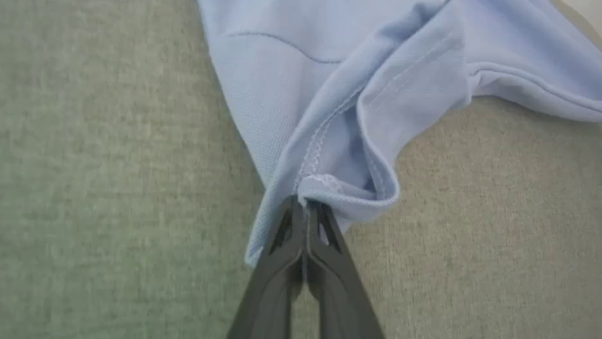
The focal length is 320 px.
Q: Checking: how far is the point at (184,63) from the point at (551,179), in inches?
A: Straight line: 11.4in.
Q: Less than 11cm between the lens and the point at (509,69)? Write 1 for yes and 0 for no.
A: 0
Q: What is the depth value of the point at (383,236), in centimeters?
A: 16.6cm or so.
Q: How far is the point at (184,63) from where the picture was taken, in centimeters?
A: That's 14.5cm.
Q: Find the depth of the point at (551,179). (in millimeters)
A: Roughly 252mm from the viewpoint.
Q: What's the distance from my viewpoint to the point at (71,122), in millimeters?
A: 121mm.
